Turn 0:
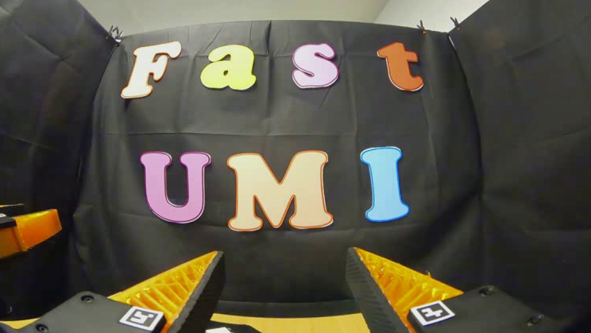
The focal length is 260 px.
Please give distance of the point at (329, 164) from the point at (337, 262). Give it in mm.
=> 388 mm
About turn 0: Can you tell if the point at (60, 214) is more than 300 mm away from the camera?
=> Yes
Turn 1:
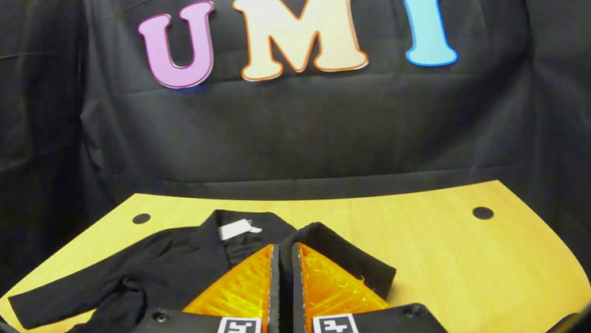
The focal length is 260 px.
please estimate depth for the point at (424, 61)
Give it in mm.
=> 634 mm
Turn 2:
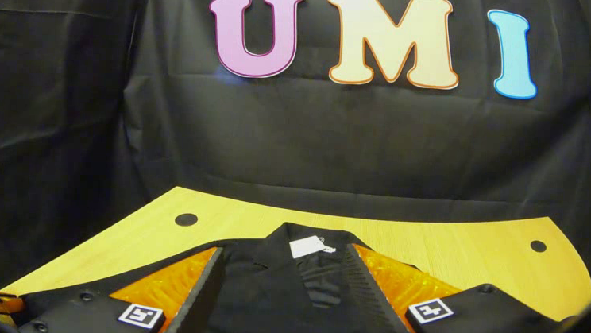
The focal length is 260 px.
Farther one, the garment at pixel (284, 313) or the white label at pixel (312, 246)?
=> The white label
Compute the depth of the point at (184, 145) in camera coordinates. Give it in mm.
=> 848 mm
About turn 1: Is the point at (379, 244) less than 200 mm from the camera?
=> No
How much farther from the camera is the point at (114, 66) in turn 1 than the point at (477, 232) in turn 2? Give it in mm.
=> 228 mm
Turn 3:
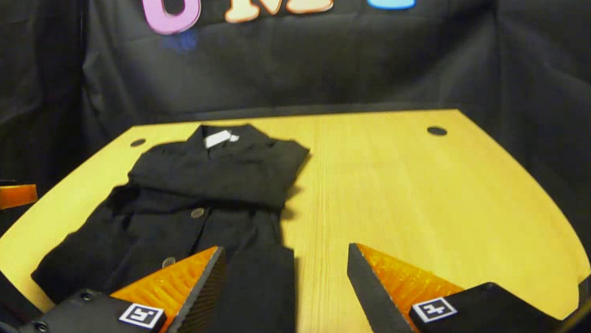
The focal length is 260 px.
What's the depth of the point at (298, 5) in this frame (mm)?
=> 705 mm
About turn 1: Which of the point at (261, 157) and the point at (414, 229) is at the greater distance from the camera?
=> The point at (261, 157)
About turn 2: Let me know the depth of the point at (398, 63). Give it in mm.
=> 608 mm
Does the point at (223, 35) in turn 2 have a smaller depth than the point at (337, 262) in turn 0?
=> Yes
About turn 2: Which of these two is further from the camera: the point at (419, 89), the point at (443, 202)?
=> The point at (443, 202)
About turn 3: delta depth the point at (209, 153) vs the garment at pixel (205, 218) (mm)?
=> 238 mm
